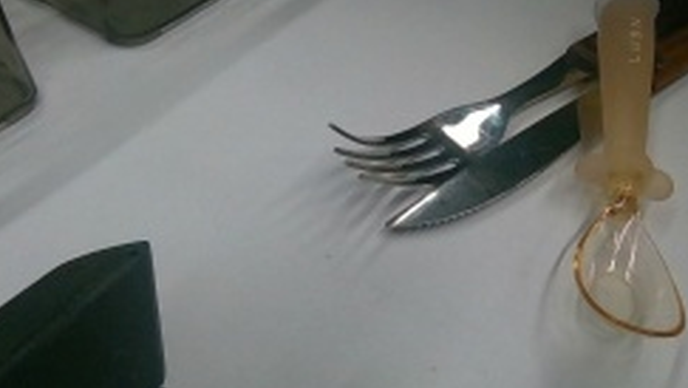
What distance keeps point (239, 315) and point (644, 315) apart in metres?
0.101

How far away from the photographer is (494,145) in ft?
0.603

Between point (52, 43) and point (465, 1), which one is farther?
point (465, 1)

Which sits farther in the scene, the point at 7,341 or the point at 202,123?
the point at 202,123

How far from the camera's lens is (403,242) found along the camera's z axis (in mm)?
164

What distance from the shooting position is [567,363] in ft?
0.459

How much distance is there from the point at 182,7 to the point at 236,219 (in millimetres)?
95

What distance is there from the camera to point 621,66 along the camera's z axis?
0.182 metres

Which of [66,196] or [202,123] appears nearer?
[66,196]

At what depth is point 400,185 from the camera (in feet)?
0.580

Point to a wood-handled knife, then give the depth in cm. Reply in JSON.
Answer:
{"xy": [482, 182], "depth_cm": 17.3}

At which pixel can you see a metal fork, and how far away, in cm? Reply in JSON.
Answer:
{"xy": [440, 137], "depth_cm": 18.5}

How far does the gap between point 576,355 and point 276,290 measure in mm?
75

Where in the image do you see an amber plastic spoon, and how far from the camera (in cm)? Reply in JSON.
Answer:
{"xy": [624, 94], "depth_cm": 17.6}

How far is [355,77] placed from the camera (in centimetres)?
20.9

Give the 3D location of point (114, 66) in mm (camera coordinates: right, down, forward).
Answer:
(-74, -41, 210)

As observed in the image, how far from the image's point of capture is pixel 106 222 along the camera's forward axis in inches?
6.58

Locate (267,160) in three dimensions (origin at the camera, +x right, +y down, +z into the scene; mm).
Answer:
(-22, -10, 183)

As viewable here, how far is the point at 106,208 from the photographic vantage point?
170mm

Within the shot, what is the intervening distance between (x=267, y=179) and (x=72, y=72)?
0.079 m
